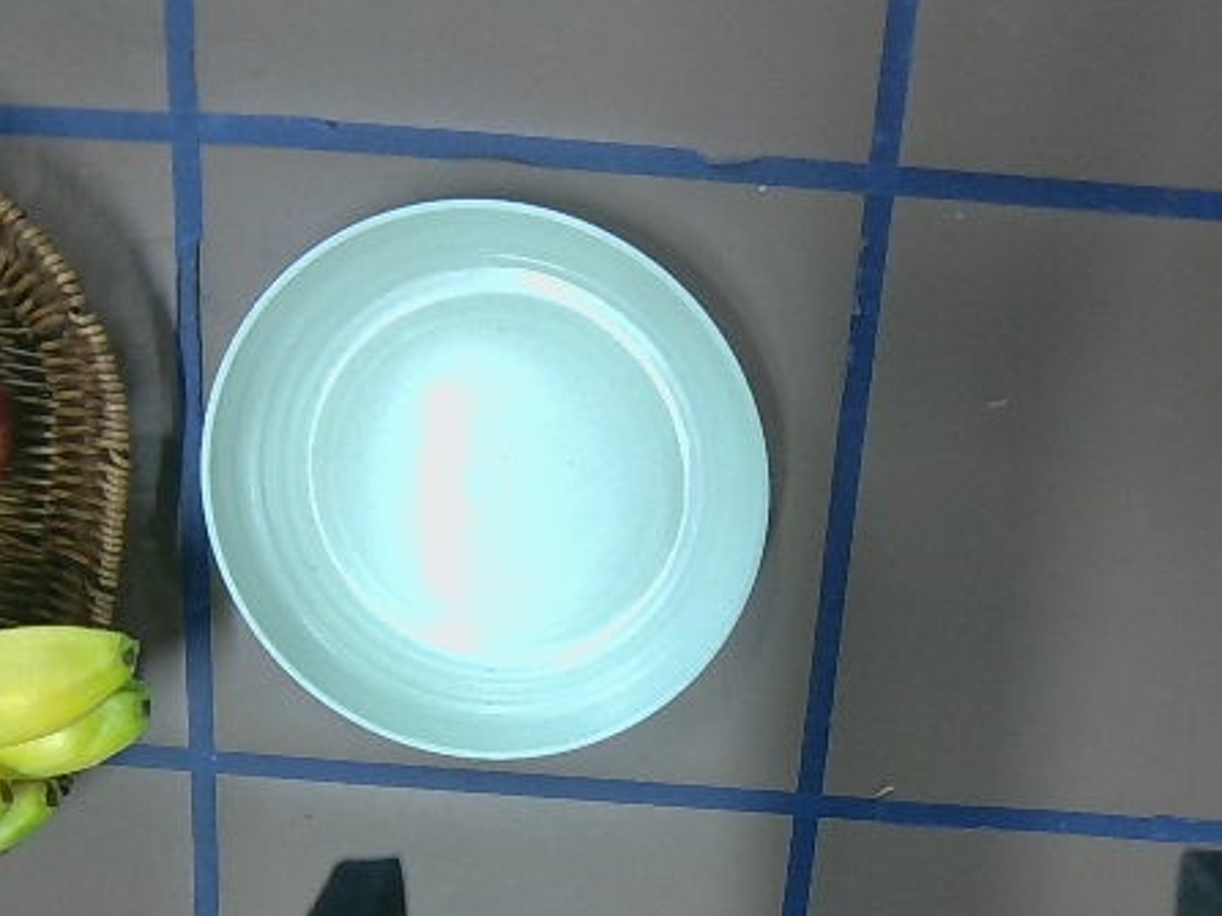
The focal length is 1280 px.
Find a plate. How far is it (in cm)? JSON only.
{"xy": [485, 449], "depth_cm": 45.7}
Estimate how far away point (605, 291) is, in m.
0.43
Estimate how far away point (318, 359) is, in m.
0.44
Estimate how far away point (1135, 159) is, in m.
0.43
